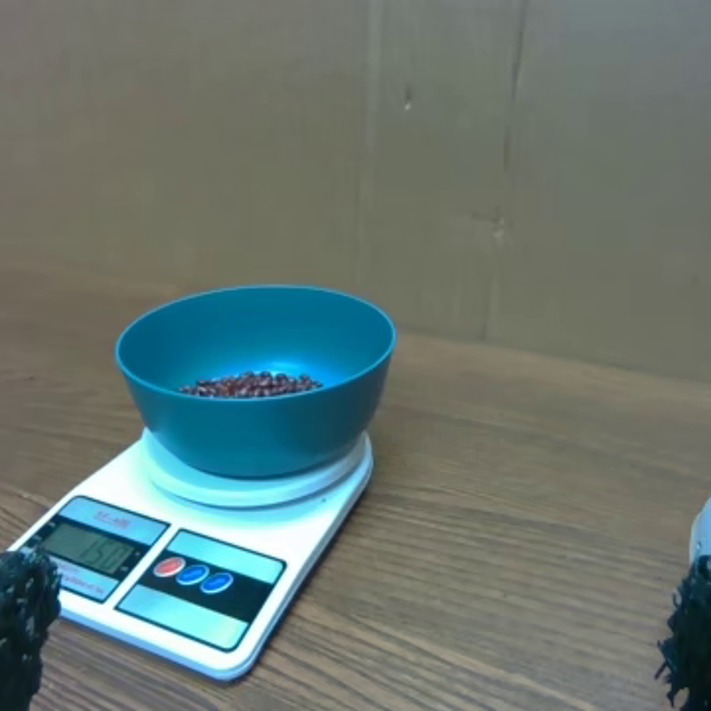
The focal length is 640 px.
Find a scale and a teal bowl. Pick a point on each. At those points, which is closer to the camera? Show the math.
Scale: pixel (186, 546), depth ≈ 34.3 cm
Teal bowl: pixel (283, 328), depth ≈ 47.3 cm
Compare the depths: 34.3 < 47.3
Closer to the camera: scale
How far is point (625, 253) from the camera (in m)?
0.572
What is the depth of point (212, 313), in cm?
45.6
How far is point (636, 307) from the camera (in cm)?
58.5
